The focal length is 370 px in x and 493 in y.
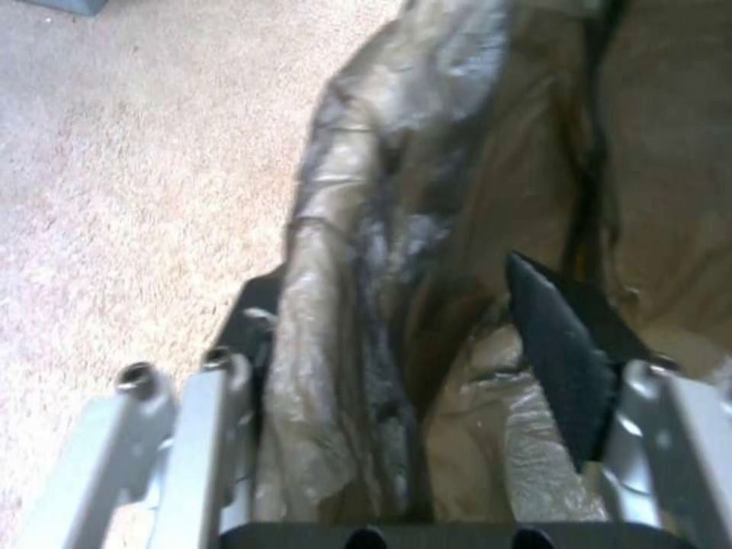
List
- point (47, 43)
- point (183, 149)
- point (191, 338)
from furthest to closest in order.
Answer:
1. point (47, 43)
2. point (183, 149)
3. point (191, 338)

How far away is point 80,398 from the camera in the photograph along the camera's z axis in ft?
1.020

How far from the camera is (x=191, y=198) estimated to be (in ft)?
1.231

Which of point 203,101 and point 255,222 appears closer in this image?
point 255,222

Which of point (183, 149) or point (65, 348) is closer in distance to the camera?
point (65, 348)

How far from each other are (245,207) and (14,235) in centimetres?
23.5

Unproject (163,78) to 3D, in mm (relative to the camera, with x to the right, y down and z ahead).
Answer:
(-239, -178, 434)

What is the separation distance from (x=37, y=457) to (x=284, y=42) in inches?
15.35

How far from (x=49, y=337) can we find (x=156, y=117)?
0.658 feet

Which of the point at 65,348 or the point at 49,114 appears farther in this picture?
the point at 49,114

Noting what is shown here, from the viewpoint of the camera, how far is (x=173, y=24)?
46.2 centimetres

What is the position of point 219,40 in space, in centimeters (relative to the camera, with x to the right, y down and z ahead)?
(-17.9, -21.8, 44.9)

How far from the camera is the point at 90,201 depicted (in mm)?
379

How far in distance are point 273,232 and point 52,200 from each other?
0.792 feet

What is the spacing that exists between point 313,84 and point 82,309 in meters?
0.285

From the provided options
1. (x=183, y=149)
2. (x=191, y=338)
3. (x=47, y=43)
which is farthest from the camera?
(x=47, y=43)

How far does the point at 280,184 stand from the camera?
1.232 ft

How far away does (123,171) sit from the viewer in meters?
0.392

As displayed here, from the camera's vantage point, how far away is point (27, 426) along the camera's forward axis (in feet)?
1.000

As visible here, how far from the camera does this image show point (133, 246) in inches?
14.12

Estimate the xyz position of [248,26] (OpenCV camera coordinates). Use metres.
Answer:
(-0.145, -0.234, 0.454)

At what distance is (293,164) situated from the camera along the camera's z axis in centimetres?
38.4

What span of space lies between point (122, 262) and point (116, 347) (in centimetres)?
6.5
